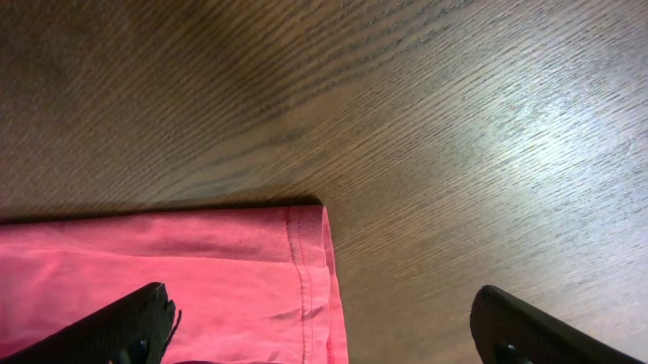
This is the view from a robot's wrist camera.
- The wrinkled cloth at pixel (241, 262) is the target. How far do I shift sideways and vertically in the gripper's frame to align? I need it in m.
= left: 0.049 / down: 0.058
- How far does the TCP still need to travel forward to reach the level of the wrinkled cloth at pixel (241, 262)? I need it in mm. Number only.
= 91
